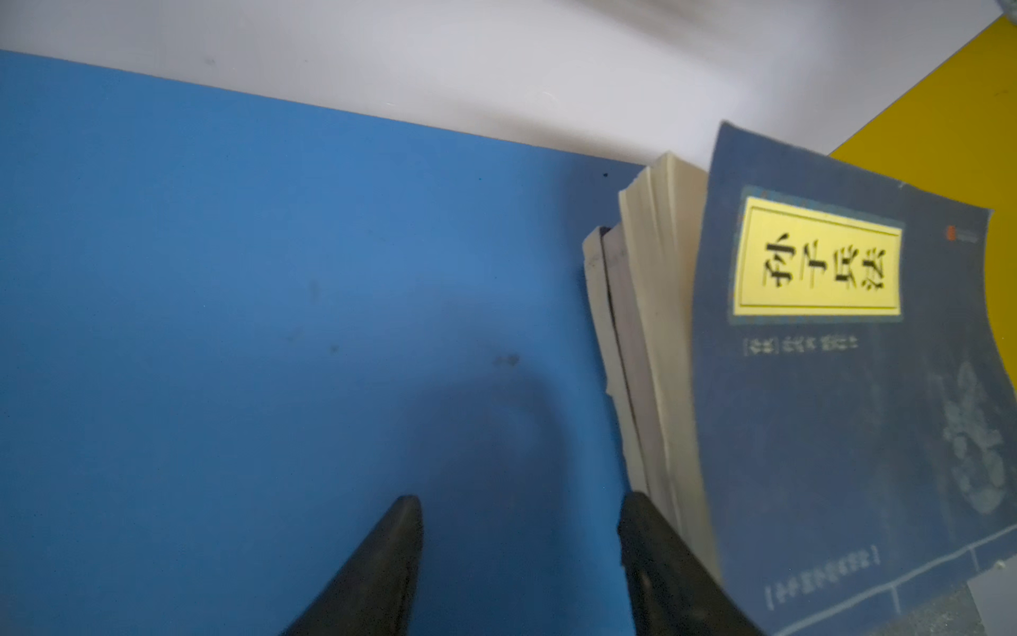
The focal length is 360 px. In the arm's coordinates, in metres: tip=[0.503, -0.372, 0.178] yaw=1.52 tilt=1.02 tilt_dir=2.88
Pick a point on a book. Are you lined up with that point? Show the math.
Book: at (792, 316)
Spot straight below the gripper: (496, 520)
Error right in the image: about 0.073 m
Error up in the image: about 0.048 m
Image right, in the arm's axes = (cos(yaw), sin(yaw)) = (cos(1.52), sin(1.52)) = (0.051, 0.999)
Image up, in the arm's axes = (-sin(yaw), cos(yaw)) = (-0.999, 0.051)
Move = error right * image right + error up * image up = 0.073 * (0.051, 0.999) + 0.048 * (-0.999, 0.051) = (-0.044, 0.075) m
New position = tip + move = (0.503, -0.372) + (-0.044, 0.075) = (0.459, -0.297) m
Length of the move = sqrt((-0.044)^2 + 0.075^2) = 0.087 m
Lined up (within 0.02 m)? 0.087 >= 0.02, so no
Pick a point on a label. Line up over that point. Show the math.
Label: at (817, 263)
Spot straight below the gripper: (496, 520)
Error right in the image: about 0.081 m
Error up in the image: about 0.063 m
Image right, in the arm's axes = (cos(yaw), sin(yaw)) = (cos(1.52), sin(1.52)) = (0.051, 0.999)
Image up, in the arm's axes = (-sin(yaw), cos(yaw)) = (-0.999, 0.051)
Move = error right * image right + error up * image up = 0.081 * (0.051, 0.999) + 0.063 * (-0.999, 0.051) = (-0.059, 0.084) m
New position = tip + move = (0.503, -0.372) + (-0.059, 0.084) = (0.444, -0.288) m
Length of the move = sqrt((-0.059)^2 + 0.084^2) = 0.103 m
Lined up before the move (within 0.02 m)? 0.103 >= 0.02, so no
